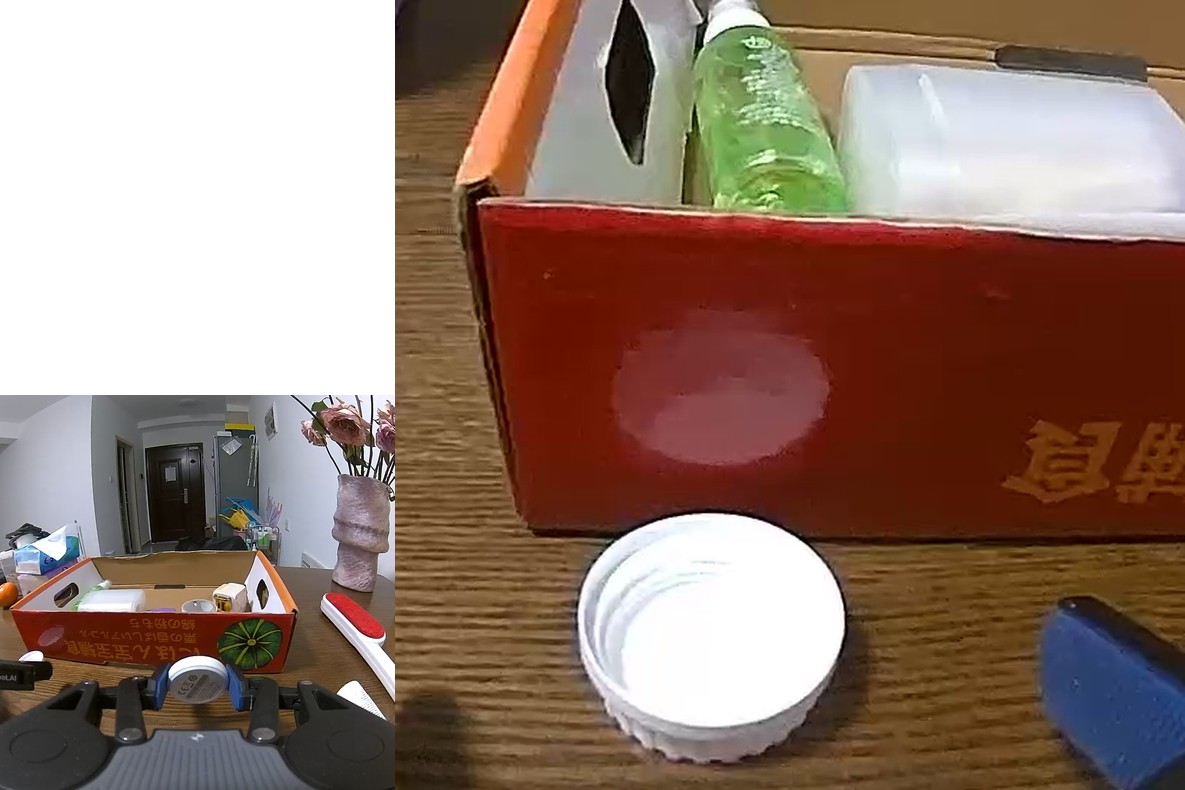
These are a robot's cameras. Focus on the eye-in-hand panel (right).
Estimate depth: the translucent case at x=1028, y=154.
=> 22.7 centimetres
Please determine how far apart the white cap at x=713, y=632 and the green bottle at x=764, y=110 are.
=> 14.1 centimetres
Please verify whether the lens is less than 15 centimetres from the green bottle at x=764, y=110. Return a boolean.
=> False
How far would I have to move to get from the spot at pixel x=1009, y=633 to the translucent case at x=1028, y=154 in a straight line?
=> 10.4 centimetres
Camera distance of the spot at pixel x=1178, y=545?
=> 20.1 centimetres
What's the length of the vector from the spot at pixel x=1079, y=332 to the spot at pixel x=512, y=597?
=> 10.5 centimetres
